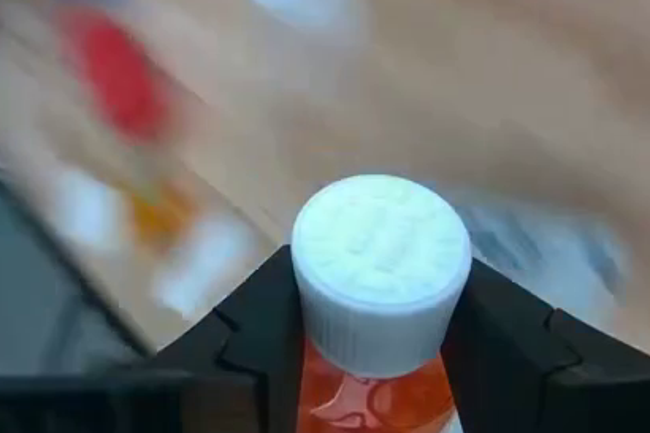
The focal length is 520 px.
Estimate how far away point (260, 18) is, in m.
0.350
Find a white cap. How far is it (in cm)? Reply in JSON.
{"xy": [382, 248], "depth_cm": 8.5}
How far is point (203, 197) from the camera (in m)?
0.376
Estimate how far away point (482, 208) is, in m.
0.269
